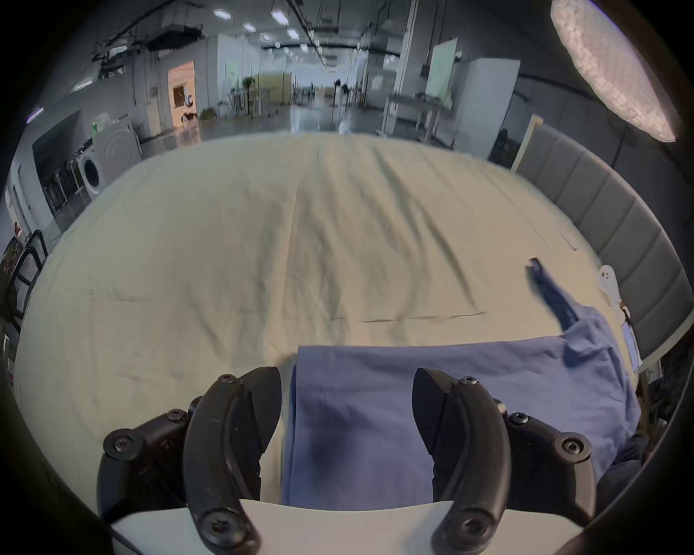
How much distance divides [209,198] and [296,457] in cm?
37.3

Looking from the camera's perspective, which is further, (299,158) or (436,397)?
(299,158)

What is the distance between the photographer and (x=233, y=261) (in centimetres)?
20.2

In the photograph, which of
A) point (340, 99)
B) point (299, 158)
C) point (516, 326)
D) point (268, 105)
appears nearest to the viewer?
point (516, 326)

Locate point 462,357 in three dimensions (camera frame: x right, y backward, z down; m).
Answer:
(0.102, -0.155, 0.070)

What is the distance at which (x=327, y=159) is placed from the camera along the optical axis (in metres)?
0.416

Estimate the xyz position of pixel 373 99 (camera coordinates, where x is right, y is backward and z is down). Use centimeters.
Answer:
(79.4, -466.5, -543.8)

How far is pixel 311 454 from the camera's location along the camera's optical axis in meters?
0.102

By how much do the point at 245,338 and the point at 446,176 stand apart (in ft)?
1.795

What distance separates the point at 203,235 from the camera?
22.3 cm

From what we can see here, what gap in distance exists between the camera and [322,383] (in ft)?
0.440

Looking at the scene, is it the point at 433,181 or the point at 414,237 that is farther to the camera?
the point at 433,181

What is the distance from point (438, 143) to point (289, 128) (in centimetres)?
252.2

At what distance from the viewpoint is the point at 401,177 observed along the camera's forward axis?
15.23 inches

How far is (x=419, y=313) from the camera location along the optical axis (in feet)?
0.612

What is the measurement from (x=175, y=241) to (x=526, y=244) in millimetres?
601

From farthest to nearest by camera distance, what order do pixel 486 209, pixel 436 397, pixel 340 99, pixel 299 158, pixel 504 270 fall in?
pixel 340 99
pixel 299 158
pixel 486 209
pixel 504 270
pixel 436 397

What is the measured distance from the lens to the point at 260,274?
0.639 feet

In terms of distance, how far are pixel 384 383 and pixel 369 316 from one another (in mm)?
60

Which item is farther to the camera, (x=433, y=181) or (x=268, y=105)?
(x=268, y=105)

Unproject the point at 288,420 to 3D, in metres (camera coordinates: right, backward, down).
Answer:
(-0.041, -0.118, 0.099)

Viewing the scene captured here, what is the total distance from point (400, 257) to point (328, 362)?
0.145 m

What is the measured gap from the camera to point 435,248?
251mm
